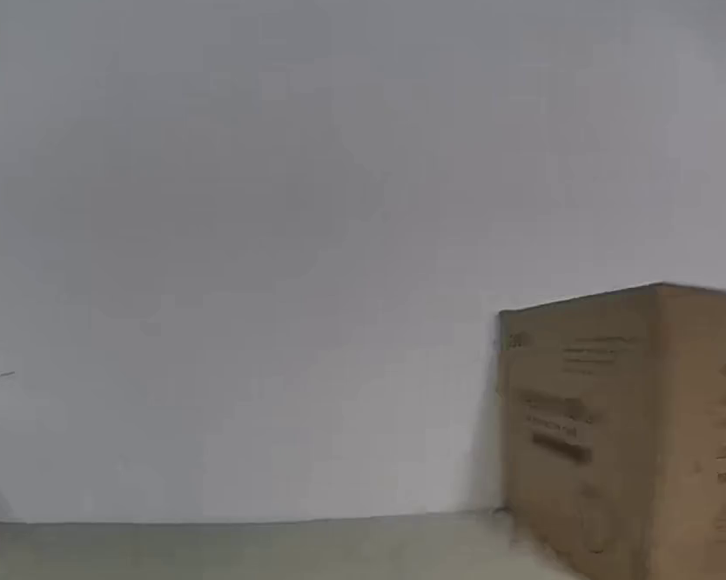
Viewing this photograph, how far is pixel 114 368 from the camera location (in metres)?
1.069

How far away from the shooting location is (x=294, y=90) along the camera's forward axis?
47.68 inches

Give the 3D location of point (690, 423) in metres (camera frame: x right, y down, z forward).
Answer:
(0.477, 0.162, 0.599)

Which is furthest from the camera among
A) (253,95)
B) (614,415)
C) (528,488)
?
(253,95)

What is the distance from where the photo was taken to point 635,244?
130.1 centimetres

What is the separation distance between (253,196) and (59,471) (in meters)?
0.839

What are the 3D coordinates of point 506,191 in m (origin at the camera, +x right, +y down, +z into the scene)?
(0.369, -0.264, 1.257)

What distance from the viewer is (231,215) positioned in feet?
3.788

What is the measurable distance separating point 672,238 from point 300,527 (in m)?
1.326

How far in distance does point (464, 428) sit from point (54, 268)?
1100 millimetres

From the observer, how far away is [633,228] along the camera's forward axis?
1305mm

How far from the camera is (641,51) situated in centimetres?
138.0

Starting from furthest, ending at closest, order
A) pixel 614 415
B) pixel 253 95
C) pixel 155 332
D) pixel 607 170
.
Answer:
1. pixel 607 170
2. pixel 253 95
3. pixel 155 332
4. pixel 614 415

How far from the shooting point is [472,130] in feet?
4.139

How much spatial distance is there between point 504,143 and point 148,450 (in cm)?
119.4

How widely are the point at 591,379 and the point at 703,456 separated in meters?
0.243

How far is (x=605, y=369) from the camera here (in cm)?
75.2

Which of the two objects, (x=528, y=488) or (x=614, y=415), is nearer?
(x=614, y=415)

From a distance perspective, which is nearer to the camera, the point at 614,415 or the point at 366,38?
the point at 614,415

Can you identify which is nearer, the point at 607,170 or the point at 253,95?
the point at 253,95

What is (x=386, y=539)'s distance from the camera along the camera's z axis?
3.046ft

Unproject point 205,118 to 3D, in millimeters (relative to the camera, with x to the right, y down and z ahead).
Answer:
(-378, -445, 1174)

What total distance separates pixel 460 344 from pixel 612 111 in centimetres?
86.4
